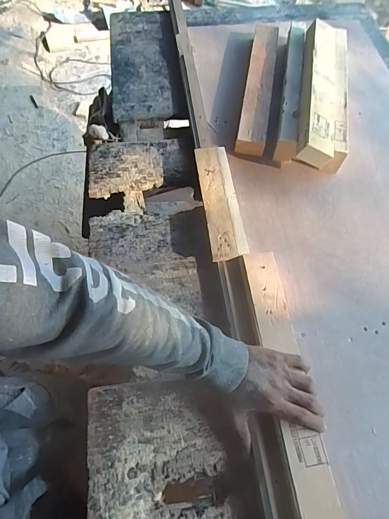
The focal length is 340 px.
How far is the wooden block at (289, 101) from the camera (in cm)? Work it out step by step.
Opposite edges: (301, 22), (283, 162)
True size ~ 32.8 cm
Apparent size = sqrt((301 - 283)**2 + (162 - 22)**2) = 141 px
Distance = focal length * true size / apparent size = 340 * 32.8 / 141 = 79.1 cm
